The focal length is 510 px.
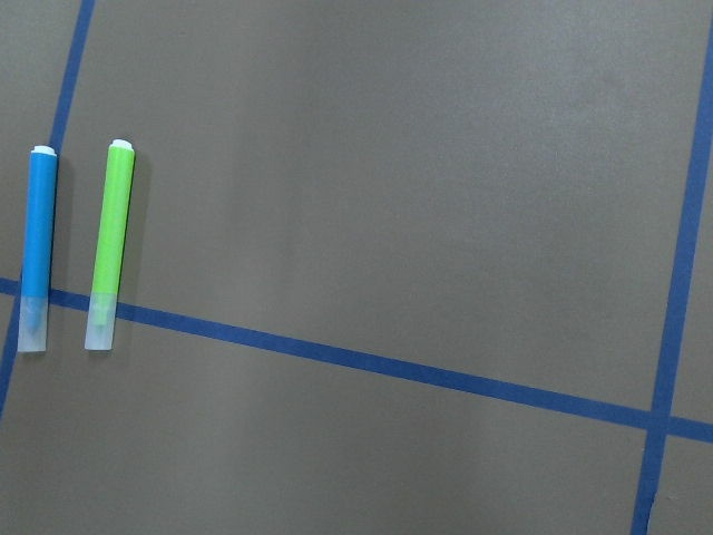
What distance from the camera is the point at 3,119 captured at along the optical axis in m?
0.356

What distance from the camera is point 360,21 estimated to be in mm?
325

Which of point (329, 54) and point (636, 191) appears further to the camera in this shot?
point (329, 54)

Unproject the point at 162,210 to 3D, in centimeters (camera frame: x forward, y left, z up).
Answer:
(33.3, 12.6, 3.6)

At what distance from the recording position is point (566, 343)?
0.953ft

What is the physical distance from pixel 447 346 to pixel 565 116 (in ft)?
0.497

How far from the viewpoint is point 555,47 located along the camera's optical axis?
306 millimetres

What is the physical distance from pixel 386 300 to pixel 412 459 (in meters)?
0.093

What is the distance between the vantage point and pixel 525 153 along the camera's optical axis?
0.995ft

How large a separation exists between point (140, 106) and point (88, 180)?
2.37 inches

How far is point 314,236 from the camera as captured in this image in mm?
317

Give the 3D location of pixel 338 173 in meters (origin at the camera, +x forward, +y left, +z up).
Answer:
(0.319, 0.012, 0.057)

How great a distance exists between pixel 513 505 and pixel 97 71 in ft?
1.245

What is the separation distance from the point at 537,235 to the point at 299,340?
6.07 inches

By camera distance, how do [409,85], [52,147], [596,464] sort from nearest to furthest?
[596,464]
[409,85]
[52,147]

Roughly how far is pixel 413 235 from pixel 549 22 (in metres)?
0.152

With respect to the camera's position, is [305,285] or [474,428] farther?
[305,285]

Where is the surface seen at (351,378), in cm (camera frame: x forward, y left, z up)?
(30.7, 0.3, -6.7)

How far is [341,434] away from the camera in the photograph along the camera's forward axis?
304 millimetres

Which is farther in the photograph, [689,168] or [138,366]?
[138,366]

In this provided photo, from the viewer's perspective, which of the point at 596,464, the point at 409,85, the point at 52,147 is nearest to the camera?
the point at 596,464

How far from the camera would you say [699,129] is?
29.0 cm

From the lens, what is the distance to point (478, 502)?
0.290 meters
